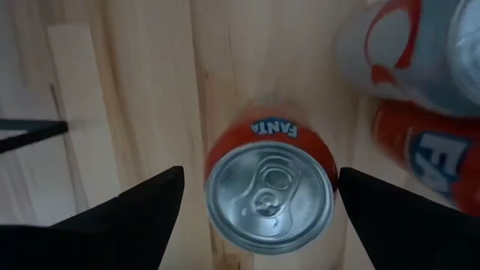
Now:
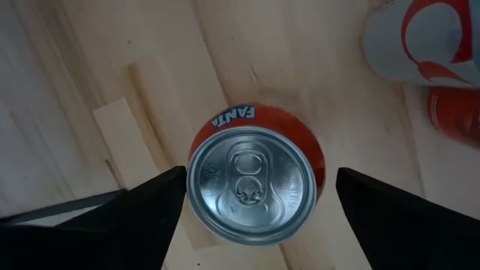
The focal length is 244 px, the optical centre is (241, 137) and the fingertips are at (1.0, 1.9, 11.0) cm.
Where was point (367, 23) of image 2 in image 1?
[345, 27]
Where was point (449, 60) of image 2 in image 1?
[394, 65]
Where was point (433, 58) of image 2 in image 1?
[384, 62]
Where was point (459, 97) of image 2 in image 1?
[399, 115]
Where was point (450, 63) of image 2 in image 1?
[394, 68]
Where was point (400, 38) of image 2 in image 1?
[364, 42]
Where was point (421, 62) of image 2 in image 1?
[374, 66]
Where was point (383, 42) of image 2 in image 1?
[351, 45]
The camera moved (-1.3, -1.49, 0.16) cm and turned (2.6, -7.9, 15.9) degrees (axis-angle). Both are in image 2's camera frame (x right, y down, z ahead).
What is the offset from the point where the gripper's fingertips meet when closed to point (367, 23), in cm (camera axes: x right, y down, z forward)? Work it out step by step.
Same point in image 1: (345, 27)
Lens distortion: small
Corrected for the turn = (345, 27) rotated by (-2.6, 7.9, -15.9) degrees = (349, 4)
Disparity in y = 4 - 23 = -19 px
Pixels from centre = 4 - 137 = -133 px
Depth = (focal length * move down - pixels from centre * move ahead) / disparity = (244 * (-1.49) - (-133) * 0.16) / (-19) = (-363.56 - (-21.28)) / (-19) = -342.28 / (-19) = 18.0 cm
Right of the camera: about 9.4 cm
Down from the camera: about -8.5 cm
Offset = (right, down, depth) - fingertips = (9.4, -8.5, 18.0) - (1.0, 1.9, 11.0) = (8.4, -10.4, 7.0) cm
If I closed now, would that point be between the fingertips? no
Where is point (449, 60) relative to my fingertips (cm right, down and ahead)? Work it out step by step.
Same point in image 1: (394, 65)
Lens distortion: small
Corrected for the turn = (394, 65) rotated by (-2.6, 7.9, -15.9) degrees = (415, 24)
Disparity in y = 24 - 60 = -36 px
Pixels from centre = 24 - 137 = -113 px
Depth = (focal length * move down - pixels from centre * move ahead) / disparity = (244 * (-1.49) - (-113) * 0.16) / (-36) = (-363.56 - (-18.08)) / (-36) = -345.48 / (-36) = 9.6 cm
Right of the camera = (x - centre x) * depth / focal length = (449 - 241) * 9.6 / 244 = 8.2 cm
Down from the camera = (y - centre y) * depth / focal length = (60 - 137) * 9.6 / 244 = -3.0 cm
Offset = (right, down, depth) - fingertips = (8.2, -3.0, 9.6) - (1.0, 1.9, 11.0) = (7.2, -4.9, -1.4) cm
If I closed now, would that point be between the fingertips? no
